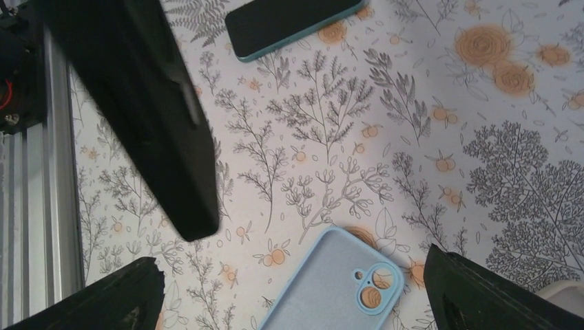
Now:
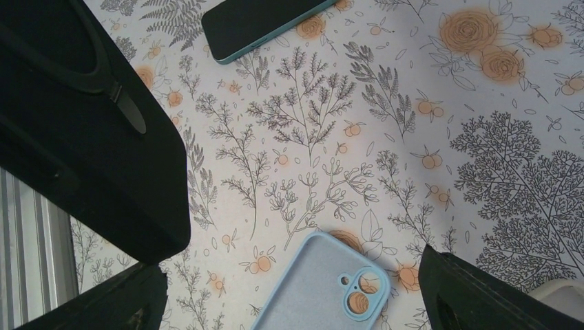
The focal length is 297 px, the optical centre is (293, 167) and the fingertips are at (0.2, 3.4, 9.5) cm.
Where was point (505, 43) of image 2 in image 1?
[516, 59]
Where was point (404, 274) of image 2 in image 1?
[416, 271]
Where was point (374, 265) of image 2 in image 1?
[389, 261]
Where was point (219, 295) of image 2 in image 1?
[231, 286]
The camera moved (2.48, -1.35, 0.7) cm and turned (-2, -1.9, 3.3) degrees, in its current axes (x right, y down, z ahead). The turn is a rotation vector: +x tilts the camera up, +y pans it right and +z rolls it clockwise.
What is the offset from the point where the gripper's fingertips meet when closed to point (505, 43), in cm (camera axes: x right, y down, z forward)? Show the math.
In image 1: (516, 59)
Lens distortion: small
Corrected for the turn = (516, 59) rotated by (2, 1.9, -3.3) degrees = (528, 31)
Shift in x = 528 - 505 = 23 px
Pixels from centre = 528 - 293 = 235 px
Depth = (focal length * move right - pixels from centre * move ahead) / shift = (297 * 2.48 - 235 * 0.7) / 23 = (736.56 - 164.5) / 23 = 572.06 / 23 = 24.9 cm
Right of the camera ≈ 18.0 cm
Down from the camera ≈ -10.6 cm
Offset = (right, down, depth) - fingertips = (18.0, -10.6, 24.9) - (0.2, 3.4, 9.5) = (17.8, -14.0, 15.4) cm
Is that point where the fingertips would close? no
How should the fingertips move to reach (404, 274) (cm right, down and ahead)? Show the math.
In image 1: (416, 271)
Lens distortion: small
Corrected for the turn = (416, 271) rotated by (2, 1.9, -3.3) degrees = (432, 253)
Shift in x = 432 - 404 = 28 px
Pixels from centre = 432 - 293 = 139 px
Depth = (focal length * move right - pixels from centre * move ahead) / shift = (297 * 2.48 - 139 * 0.7) / 28 = (736.56 - 97.3) / 28 = 639.26 / 28 = 22.8 cm
Right of the camera = (x - centre x) * depth / focal length = (404 - 293) * 22.8 / 297 = 8.5 cm
Down from the camera = (y - centre y) * depth / focal length = (274 - 167) * 22.8 / 297 = 8.2 cm
Offset = (right, down, depth) - fingertips = (8.5, 8.2, 22.8) - (0.2, 3.4, 9.5) = (8.3, 4.8, 13.3) cm
Is that point where the fingertips would close? no
